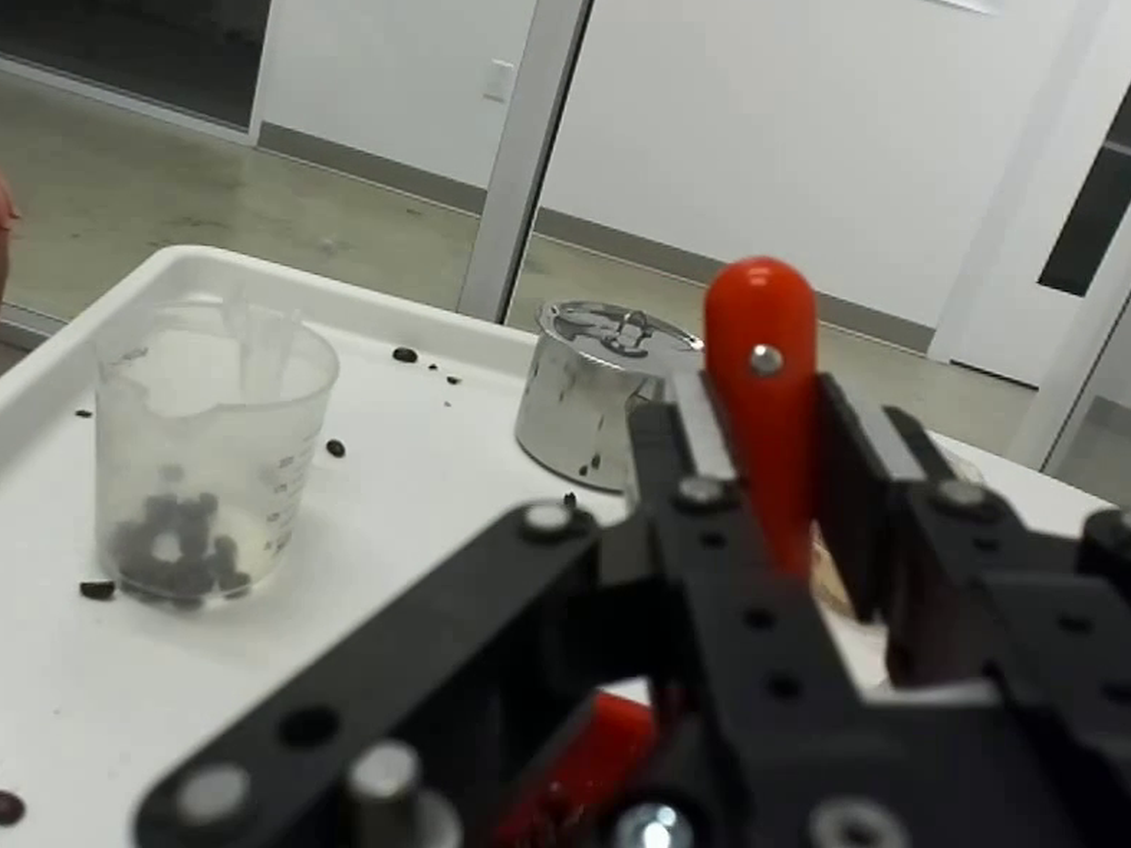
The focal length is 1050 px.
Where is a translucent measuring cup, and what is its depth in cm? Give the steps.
Position in the image: (219, 372)
Opposite edges: (215, 598), (218, 301)
Size in the image = √((218 - 215)² + (598 - 301)²) = 297 px
Physical size ≈ 11.1 cm
Distance = focal length · physical size / size in the image = 1050 · 11.1 / 297 = 39.2 cm
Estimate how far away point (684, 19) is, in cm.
290.8
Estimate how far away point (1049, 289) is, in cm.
302.2
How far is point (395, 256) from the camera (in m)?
2.647
